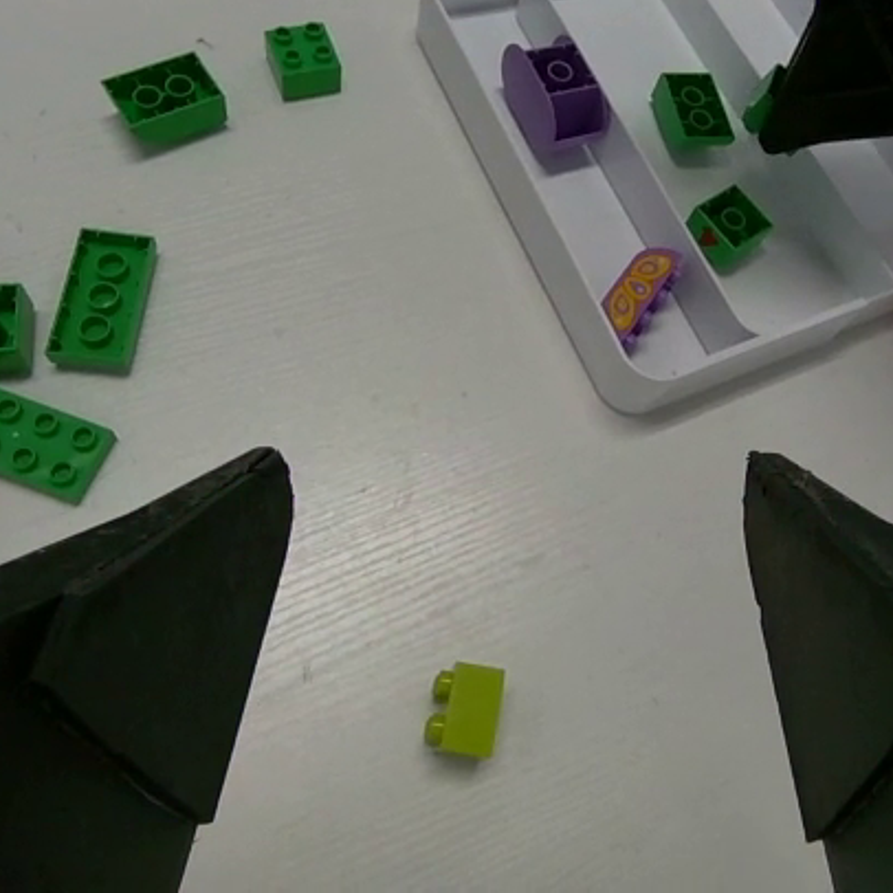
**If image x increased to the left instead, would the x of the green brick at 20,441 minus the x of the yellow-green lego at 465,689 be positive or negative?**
positive

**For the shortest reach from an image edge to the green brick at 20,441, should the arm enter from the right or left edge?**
left

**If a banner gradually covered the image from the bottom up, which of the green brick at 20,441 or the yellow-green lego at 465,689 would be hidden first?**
the yellow-green lego

